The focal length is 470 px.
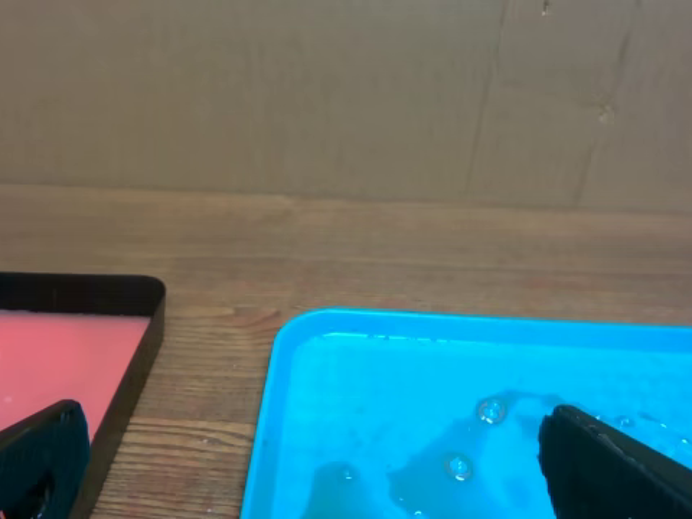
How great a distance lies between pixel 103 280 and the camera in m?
0.35

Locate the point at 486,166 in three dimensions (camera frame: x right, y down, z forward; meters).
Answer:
(0.176, -0.117, 0.603)

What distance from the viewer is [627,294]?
0.46 metres

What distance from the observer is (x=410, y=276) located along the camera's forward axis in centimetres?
45.8

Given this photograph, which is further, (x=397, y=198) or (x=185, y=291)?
(x=397, y=198)

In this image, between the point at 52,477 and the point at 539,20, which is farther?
the point at 539,20

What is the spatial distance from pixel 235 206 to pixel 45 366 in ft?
0.99

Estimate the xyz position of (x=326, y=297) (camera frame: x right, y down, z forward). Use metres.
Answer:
(-0.018, 0.034, 0.420)

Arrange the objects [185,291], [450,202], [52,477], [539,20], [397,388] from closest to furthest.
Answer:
[52,477], [397,388], [185,291], [539,20], [450,202]

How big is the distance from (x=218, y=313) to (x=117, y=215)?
0.23m

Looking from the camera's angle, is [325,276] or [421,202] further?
[421,202]

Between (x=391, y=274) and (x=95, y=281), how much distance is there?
10.26 inches

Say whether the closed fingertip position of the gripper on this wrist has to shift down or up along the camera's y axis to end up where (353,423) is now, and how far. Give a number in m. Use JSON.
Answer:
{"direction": "down", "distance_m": 0.070}

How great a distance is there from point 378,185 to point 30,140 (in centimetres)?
45.2

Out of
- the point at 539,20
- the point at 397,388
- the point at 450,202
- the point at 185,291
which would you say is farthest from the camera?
the point at 450,202

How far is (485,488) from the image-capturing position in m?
0.27

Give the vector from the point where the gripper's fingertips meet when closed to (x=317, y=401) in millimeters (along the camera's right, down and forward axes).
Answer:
(-12, 61, 216)

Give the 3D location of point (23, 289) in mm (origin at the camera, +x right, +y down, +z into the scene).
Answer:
(-251, 23, 347)

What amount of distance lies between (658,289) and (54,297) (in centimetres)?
54.2

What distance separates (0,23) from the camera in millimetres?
510

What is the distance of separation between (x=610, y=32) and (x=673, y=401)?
40.7cm

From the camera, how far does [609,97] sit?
1.860ft

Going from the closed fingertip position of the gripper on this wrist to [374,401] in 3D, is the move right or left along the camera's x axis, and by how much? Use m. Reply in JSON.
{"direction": "right", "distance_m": 0.026}

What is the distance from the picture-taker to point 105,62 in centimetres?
53.3

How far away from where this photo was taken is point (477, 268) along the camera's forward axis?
48.0 centimetres

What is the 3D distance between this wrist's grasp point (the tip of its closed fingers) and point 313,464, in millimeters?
195

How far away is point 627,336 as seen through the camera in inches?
15.08
